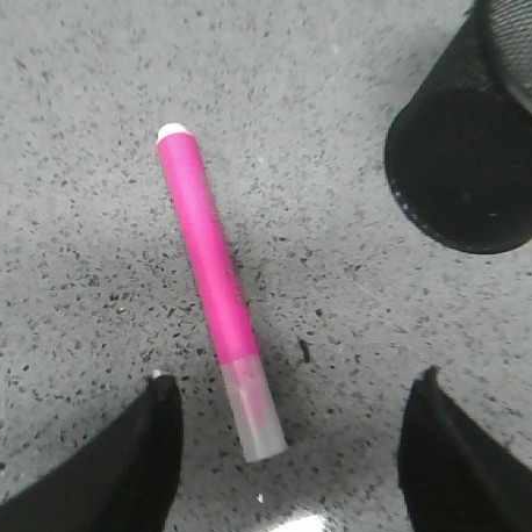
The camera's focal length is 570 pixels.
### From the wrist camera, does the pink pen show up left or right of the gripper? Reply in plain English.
Relative to my fingers, the pink pen is on my left.

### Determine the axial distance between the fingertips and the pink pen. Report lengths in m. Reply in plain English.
Only counting the approach direction, the pink pen is forward of the fingertip plane by 0.094 m.

